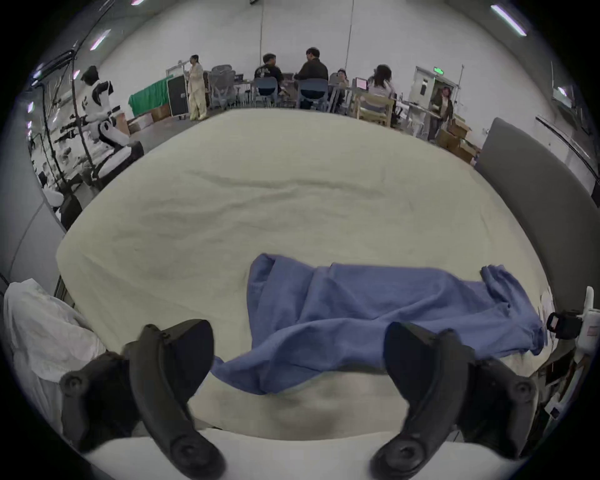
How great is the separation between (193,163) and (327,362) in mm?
592

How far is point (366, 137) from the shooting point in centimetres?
71.2

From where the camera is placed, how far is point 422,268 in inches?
9.24

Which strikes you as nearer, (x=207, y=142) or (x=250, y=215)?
(x=250, y=215)

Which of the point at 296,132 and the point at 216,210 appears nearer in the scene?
the point at 216,210

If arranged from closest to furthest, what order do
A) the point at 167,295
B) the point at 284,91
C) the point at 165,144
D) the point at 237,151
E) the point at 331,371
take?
1. the point at 331,371
2. the point at 167,295
3. the point at 237,151
4. the point at 165,144
5. the point at 284,91

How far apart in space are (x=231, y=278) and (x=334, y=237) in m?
0.172

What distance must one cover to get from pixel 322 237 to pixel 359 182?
0.216 meters

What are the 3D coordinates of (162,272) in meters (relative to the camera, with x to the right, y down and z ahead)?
(-0.216, 0.050, 0.222)

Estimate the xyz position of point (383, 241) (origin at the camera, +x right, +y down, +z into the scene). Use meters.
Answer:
(0.145, 0.001, 0.289)

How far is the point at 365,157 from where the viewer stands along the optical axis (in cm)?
52.7

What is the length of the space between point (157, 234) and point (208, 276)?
0.532ft

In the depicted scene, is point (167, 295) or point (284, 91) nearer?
point (167, 295)

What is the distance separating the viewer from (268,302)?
0.662 feet

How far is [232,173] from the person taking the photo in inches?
15.94

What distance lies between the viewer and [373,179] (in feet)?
1.404

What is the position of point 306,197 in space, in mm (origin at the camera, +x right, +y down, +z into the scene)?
(12, -86, 350)

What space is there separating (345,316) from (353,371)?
6.9cm

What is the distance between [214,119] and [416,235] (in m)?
1.256

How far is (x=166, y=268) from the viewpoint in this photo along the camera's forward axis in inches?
8.97

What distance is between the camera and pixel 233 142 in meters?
0.561

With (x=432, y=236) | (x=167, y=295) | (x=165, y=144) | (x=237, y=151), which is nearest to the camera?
(x=167, y=295)

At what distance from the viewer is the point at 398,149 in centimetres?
66.9
